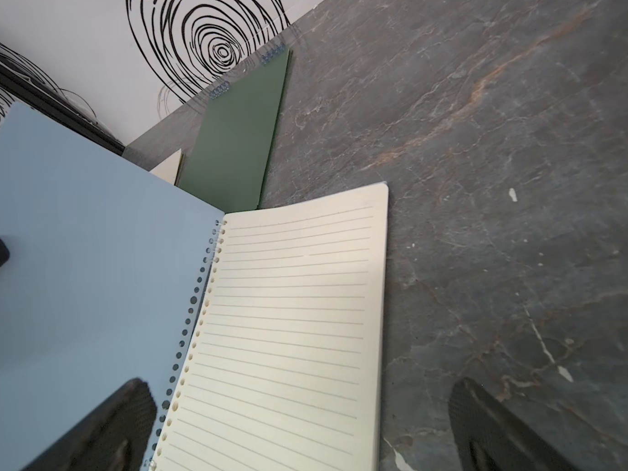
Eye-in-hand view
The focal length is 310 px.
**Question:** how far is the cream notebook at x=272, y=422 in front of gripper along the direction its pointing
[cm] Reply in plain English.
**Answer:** To be level with the cream notebook at x=272, y=422, the gripper must still advance 6.5 cm.

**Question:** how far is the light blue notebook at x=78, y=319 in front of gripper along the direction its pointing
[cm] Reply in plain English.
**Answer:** To be level with the light blue notebook at x=78, y=319, the gripper must still advance 10.6 cm.

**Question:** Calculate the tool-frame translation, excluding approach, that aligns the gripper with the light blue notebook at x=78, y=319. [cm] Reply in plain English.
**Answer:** To line the gripper up with the light blue notebook at x=78, y=319 in its own frame, it should move 16.5 cm to the left and 7.3 cm down.

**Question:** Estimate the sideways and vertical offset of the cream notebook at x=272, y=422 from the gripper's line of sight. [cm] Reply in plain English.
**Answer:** To aim the arm at the cream notebook at x=272, y=422, jog it 2.1 cm to the left and 11.8 cm down.

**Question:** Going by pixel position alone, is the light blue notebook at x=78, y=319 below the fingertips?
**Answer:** No.

